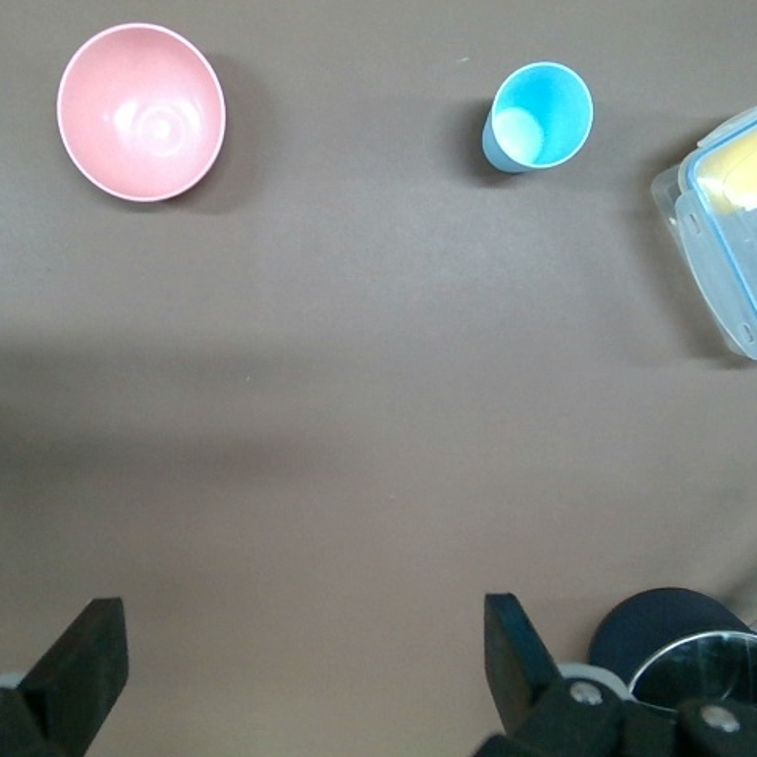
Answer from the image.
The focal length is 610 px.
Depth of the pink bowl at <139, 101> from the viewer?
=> 51.6 cm
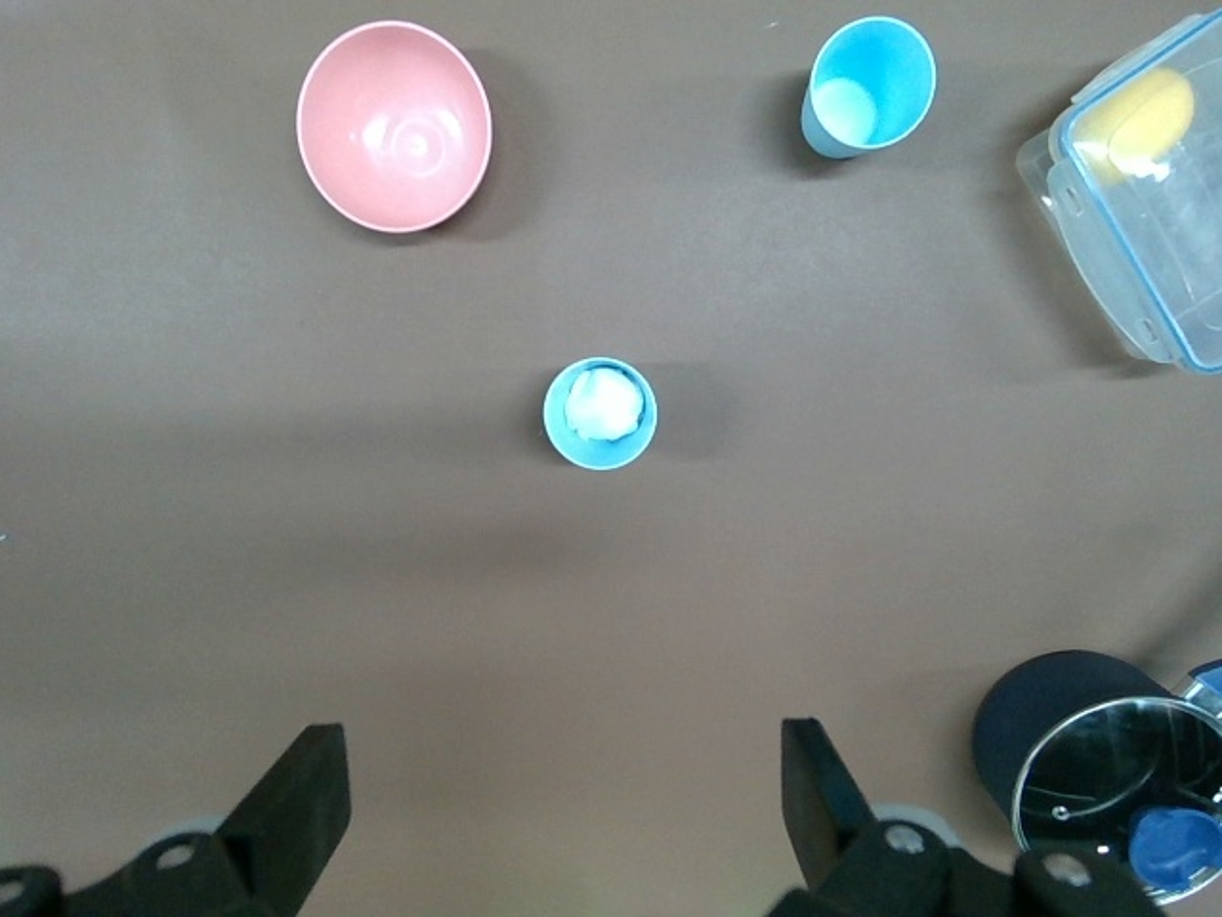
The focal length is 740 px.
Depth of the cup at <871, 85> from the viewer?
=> 50.6 cm
